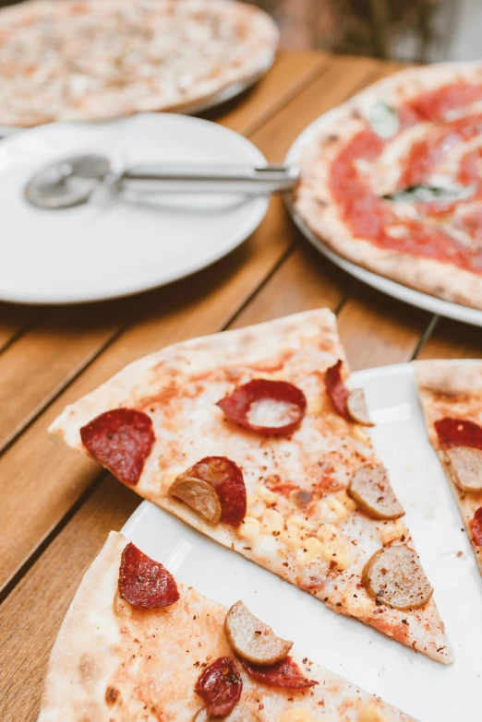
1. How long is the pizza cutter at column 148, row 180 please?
0.169 m
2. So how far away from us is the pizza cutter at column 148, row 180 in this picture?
0.590 m
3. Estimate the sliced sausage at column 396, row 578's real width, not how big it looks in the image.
0.026 m
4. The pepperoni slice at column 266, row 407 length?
0.042 m
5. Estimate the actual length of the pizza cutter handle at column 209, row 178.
0.108 m
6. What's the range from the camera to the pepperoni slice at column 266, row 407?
0.461 m
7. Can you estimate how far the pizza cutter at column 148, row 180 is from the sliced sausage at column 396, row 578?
0.301 m
